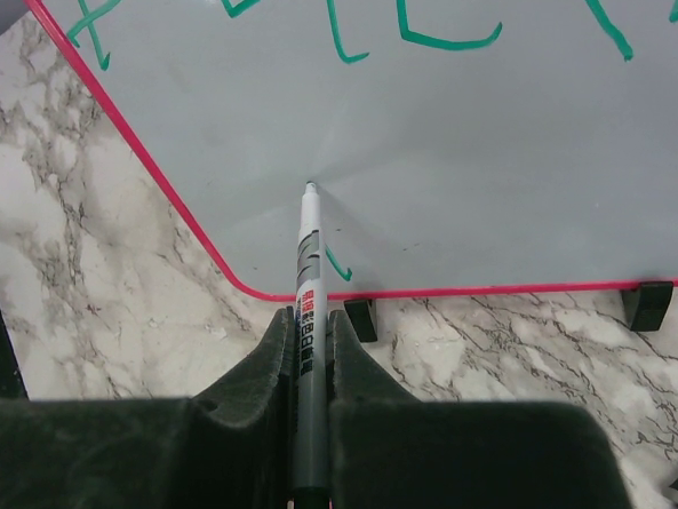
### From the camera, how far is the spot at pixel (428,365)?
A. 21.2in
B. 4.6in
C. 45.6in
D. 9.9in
D

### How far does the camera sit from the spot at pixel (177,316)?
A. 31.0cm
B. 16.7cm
A

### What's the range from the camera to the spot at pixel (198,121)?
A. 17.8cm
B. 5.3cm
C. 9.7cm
A

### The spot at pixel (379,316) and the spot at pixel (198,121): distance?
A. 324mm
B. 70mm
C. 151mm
C

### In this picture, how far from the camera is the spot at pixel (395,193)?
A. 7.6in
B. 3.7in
A

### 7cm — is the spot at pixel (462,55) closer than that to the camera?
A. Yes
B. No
B

